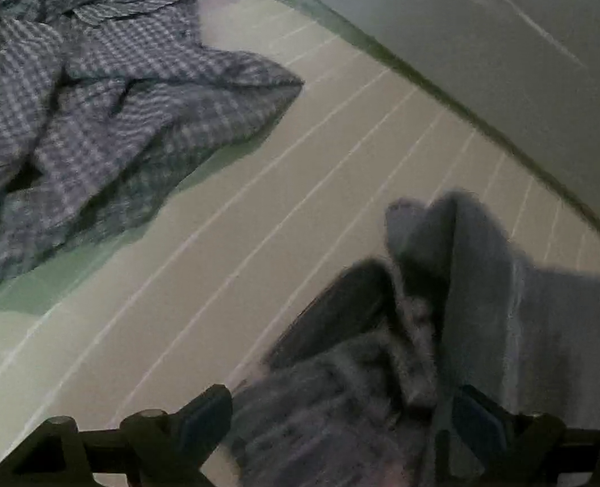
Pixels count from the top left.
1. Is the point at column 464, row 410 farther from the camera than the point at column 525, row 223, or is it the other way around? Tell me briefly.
Looks like the point at column 525, row 223.
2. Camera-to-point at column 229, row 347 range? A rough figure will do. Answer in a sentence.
It's about 9 inches away.
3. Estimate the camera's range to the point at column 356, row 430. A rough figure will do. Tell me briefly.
Estimated at 7 inches.
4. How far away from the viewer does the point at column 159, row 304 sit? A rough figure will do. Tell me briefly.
Roughly 9 inches.
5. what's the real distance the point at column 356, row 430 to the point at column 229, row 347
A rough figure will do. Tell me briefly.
3 inches
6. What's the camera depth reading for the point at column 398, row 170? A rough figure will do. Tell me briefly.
Roughly 13 inches.
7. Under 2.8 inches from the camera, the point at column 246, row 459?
no
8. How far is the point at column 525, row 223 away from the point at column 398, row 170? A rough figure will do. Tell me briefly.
5 inches or so.
